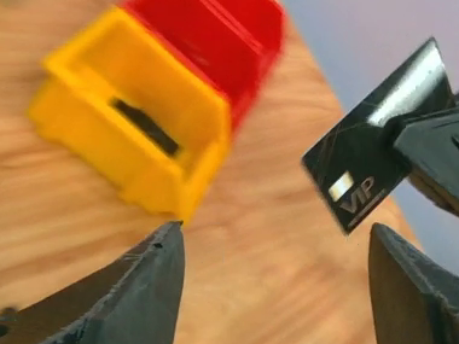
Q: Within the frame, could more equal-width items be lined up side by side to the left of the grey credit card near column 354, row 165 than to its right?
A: yes
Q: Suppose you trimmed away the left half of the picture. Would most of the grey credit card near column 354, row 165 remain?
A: yes
